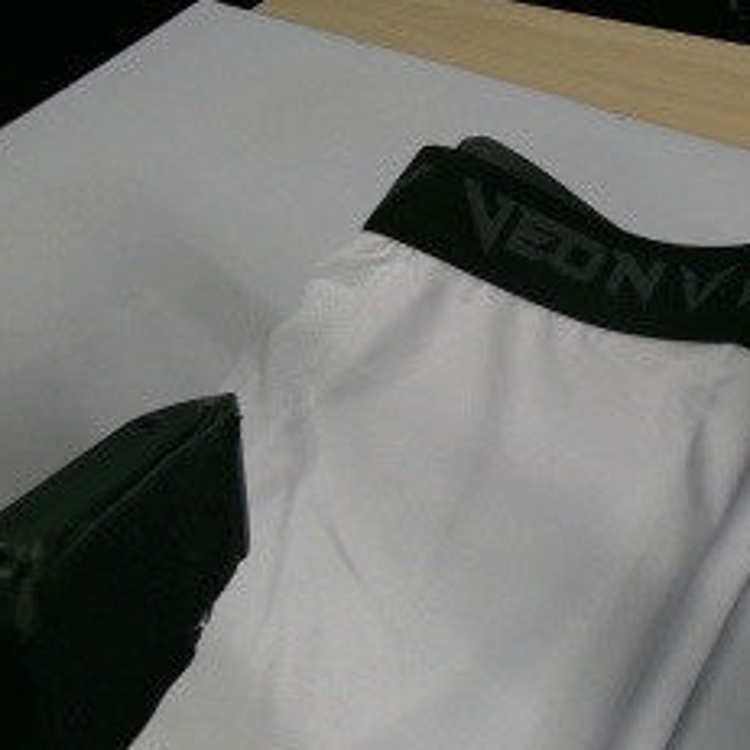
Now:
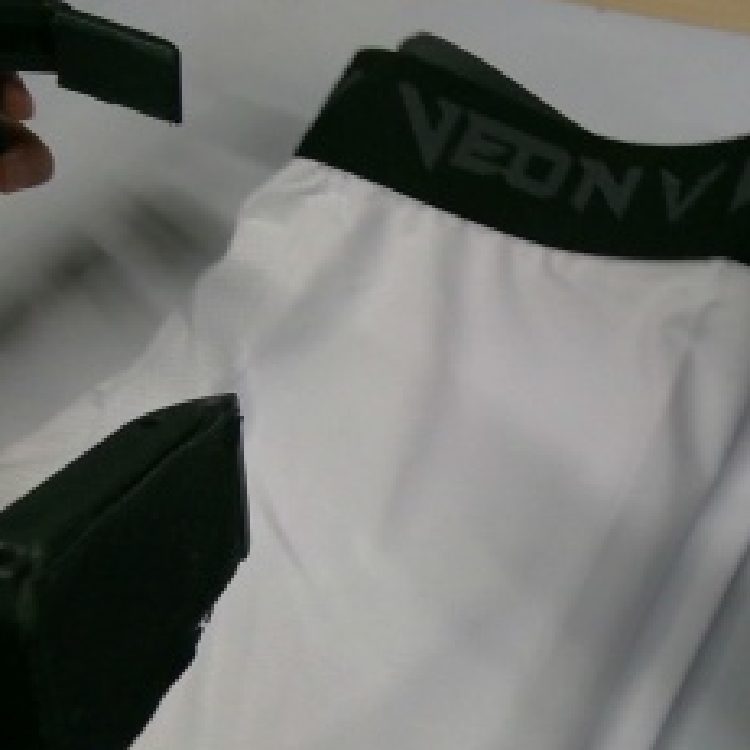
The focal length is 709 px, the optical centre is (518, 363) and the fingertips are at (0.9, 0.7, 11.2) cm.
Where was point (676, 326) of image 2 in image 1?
[692, 396]
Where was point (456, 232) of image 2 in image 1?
[507, 305]
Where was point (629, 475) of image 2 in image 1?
[654, 514]
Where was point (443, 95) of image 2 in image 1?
[499, 191]
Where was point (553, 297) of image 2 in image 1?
[589, 365]
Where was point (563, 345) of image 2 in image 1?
[595, 407]
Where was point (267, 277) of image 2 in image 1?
[336, 333]
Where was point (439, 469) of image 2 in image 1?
[487, 505]
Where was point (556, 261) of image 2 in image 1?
[592, 336]
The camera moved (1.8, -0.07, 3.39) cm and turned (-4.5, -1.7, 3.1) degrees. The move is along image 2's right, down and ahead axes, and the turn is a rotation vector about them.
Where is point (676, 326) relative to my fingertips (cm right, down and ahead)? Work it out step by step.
Same point in image 1: (692, 396)
Lens distortion: small
With the camera's turn undone = (692, 396) rotated by (4.5, 1.7, -3.1) degrees = (714, 330)
Parallax in x = 714 − 676 = 38 px
Pixels from centre = 714 − 518 = 196 px
Depth = (focal length × move right − pixels from centre × move ahead) ÷ parallax = (709 × 1.8 − 196 × 3.39) ÷ 38 = (1276.2 − 664.44) ÷ 38 = 611.76 ÷ 38 = 16.1 cm
Right of the camera = (x − centre x) × depth ÷ focal length = (676 − 518) × 16.1 ÷ 709 = 3.6 cm
Down from the camera = (y − centre y) × depth ÷ focal length = (326 − 363) × 16.1 ÷ 709 = -0.8 cm
Offset = (right, down, depth) − fingertips = (3.6, -0.8, 16.1) − (0.9, 0.7, 11.2) = (2.7, -1.5, 4.9) cm
Is that point where the fingertips would close? no
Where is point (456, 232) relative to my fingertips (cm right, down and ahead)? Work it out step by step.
Same point in image 1: (507, 305)
Lens distortion: small
With the camera's turn undone = (507, 305) rotated by (4.5, 1.7, -3.1) degrees = (523, 249)
Parallax in x = 523 − 456 = 67 px
Pixels from centre = 523 − 518 = 5 px
Depth = (focal length × move right − pixels from centre × move ahead) ÷ parallax = (709 × 1.8 − 5 × 3.39) ÷ 67 = (1276.2 − 16.95) ÷ 67 = 1259.25 ÷ 67 = 18.8 cm
Right of the camera = (x − centre x) × depth ÷ focal length = (456 − 518) × 18.8 ÷ 709 = -1.6 cm
Down from the camera = (y − centre y) × depth ÷ focal length = (232 − 363) × 18.8 ÷ 709 = -3.5 cm
Offset = (right, down, depth) − fingertips = (-1.6, -3.5, 18.8) − (0.9, 0.7, 11.2) = (-2.5, -4.2, 7.6) cm
Is that point where the fingertips would close? no
